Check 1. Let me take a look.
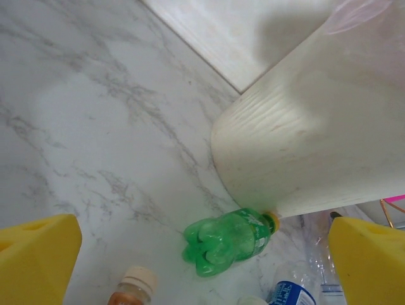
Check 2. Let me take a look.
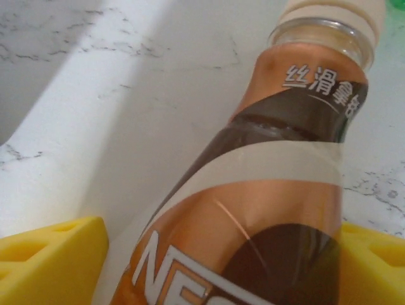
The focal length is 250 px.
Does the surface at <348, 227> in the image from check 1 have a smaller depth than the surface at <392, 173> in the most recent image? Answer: Yes.
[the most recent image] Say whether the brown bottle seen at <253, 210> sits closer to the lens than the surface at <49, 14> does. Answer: Yes.
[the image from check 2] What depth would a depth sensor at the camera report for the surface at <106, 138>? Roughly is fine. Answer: 0.09 metres.
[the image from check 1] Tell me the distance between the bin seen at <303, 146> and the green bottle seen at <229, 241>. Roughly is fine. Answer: 0.14 metres.
